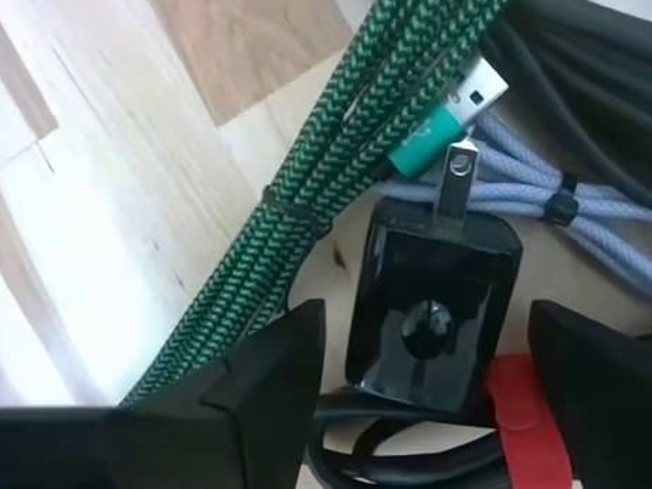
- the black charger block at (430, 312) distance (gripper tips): 1.4 cm
